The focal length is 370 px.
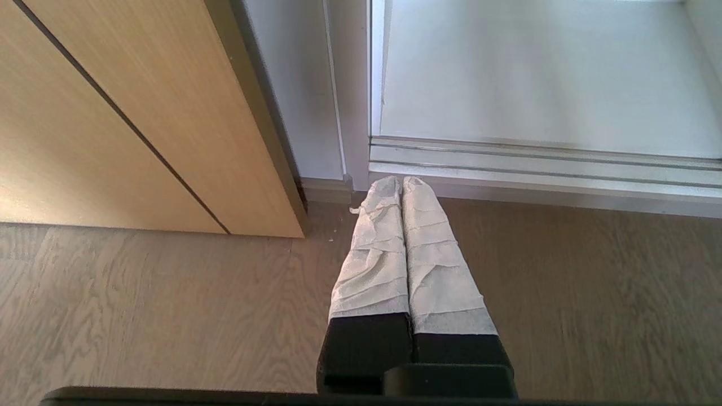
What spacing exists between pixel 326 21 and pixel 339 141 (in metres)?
0.23

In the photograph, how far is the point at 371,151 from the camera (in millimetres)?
760

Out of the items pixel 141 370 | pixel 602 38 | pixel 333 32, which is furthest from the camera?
pixel 602 38

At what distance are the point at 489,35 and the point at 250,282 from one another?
0.80m

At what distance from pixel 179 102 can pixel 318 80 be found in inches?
7.34

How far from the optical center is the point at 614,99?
0.81 metres

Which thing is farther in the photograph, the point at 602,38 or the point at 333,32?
the point at 602,38

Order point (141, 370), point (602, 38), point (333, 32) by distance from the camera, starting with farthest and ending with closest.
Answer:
point (602, 38) > point (141, 370) > point (333, 32)

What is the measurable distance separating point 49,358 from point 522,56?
1148mm

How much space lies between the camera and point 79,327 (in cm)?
66.8

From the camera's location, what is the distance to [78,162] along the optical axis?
1.671ft

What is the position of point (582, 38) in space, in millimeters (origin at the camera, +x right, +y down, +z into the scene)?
(535, -417, 890)

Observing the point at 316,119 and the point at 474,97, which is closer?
the point at 316,119

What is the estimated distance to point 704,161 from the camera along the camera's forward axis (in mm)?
747

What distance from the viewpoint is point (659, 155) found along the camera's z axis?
2.466 ft

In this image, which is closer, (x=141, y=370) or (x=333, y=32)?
(x=333, y=32)

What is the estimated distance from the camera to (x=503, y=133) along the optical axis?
77.6 centimetres

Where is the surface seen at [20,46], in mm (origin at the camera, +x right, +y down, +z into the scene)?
(-315, -150, 335)

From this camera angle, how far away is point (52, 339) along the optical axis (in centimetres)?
66.1

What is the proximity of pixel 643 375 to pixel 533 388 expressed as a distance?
0.20 metres

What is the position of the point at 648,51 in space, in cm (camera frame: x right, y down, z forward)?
(68.1, -37.7, 87.1)

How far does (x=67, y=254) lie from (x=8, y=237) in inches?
5.52

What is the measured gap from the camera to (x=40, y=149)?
48.7 centimetres
